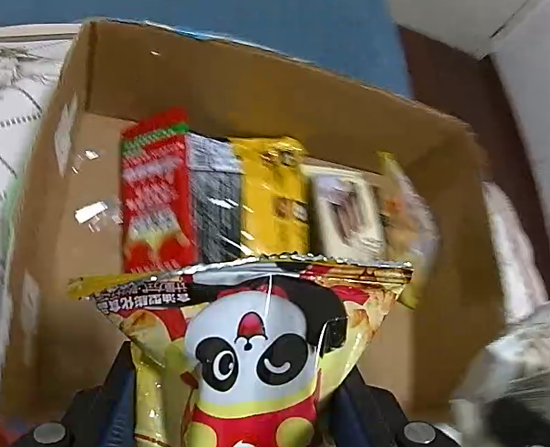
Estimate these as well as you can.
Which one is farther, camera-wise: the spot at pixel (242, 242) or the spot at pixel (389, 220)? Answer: spot at pixel (389, 220)
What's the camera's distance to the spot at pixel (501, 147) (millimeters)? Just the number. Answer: 1843
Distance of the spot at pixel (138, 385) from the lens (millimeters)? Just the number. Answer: 96
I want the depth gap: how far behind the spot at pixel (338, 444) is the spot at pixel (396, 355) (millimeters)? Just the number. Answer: 277
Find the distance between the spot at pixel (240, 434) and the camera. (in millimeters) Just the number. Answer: 91
